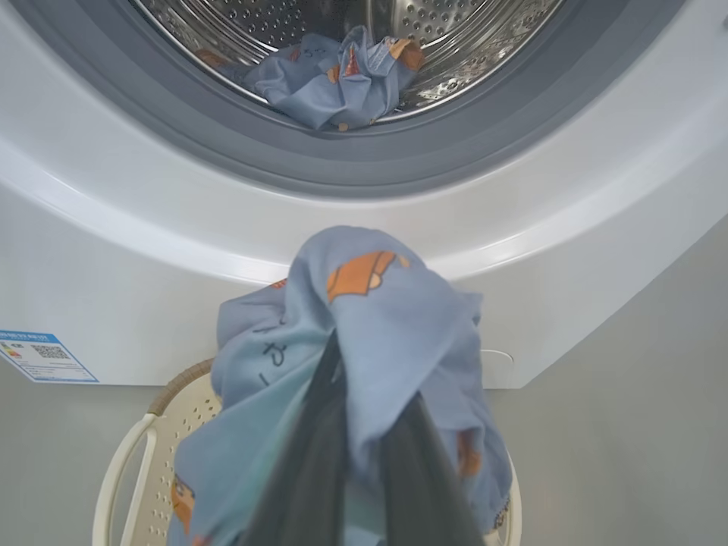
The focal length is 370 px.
Point (698, 332) has a depth from the camera of 60.9 cm.
Point (211, 176) has a depth from the camera of 22.7 cm.
Point (495, 340) has a depth from the camera of 38.4 cm.
Point (659, 208) has a depth from the camera of 25.1 cm.
Point (63, 503) has a depth from the camera of 35.4 cm.
Point (8, 300) has a depth from the camera of 28.5 cm.
Measured from the camera, point (69, 95) is 17.9 cm away.
Point (63, 503) and point (211, 176) sit about 36.2 cm from each other.
